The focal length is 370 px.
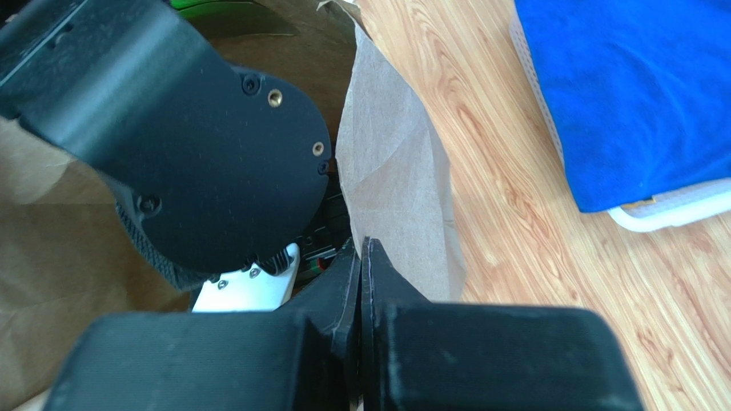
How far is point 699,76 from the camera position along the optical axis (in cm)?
39.1

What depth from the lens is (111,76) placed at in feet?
0.246

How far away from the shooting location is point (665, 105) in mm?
380

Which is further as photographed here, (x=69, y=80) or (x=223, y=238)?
(x=223, y=238)

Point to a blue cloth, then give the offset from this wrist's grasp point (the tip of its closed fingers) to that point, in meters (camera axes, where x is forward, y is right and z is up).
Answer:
[626, 94], offset (0.226, 0.275, 0.130)

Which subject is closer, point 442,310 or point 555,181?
point 442,310

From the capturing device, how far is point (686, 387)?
0.462m

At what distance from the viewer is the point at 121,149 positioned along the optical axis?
0.078 m

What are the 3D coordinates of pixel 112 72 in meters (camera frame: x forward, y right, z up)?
(0.075, -0.051, 0.027)

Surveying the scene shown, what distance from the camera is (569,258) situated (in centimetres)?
47.9

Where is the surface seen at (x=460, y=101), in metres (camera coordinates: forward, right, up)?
(0.505, 0.137, 0.141)

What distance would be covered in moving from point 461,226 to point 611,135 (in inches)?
7.52

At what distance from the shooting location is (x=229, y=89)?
3.48 inches

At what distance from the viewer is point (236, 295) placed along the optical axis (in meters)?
0.184

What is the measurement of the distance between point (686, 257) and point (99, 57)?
0.648 meters

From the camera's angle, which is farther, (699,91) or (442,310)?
(699,91)

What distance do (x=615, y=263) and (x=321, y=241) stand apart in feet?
1.524

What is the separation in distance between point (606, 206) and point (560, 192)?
0.387 ft
